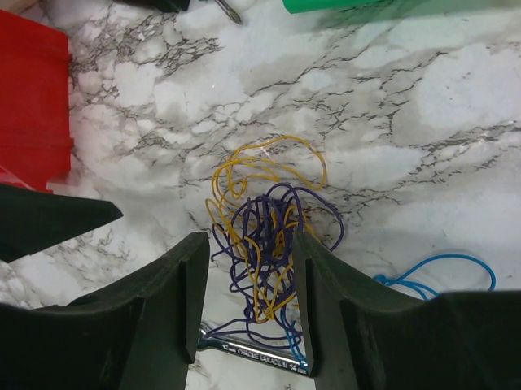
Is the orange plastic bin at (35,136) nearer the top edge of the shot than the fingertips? yes
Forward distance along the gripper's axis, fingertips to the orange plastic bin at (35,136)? 16.4 centimetres
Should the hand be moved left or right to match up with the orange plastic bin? left
